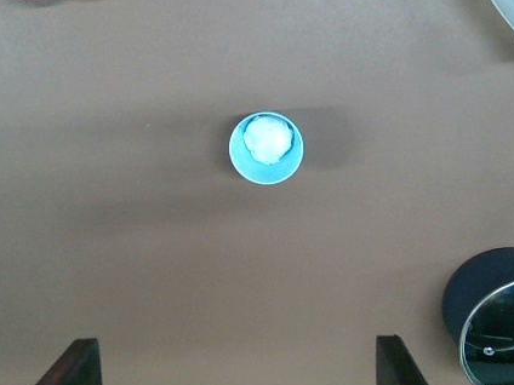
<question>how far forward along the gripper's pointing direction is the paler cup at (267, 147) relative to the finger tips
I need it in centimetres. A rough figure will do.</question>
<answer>39cm more.</answer>
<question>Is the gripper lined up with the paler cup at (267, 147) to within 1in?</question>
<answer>no</answer>
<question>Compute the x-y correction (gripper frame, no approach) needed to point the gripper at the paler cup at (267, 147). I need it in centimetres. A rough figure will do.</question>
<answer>Move the gripper 1cm to the right and 4cm up.</answer>
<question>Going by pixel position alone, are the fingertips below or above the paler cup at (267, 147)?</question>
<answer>The fingertips appear below the paler cup at (267, 147) in the photo.</answer>
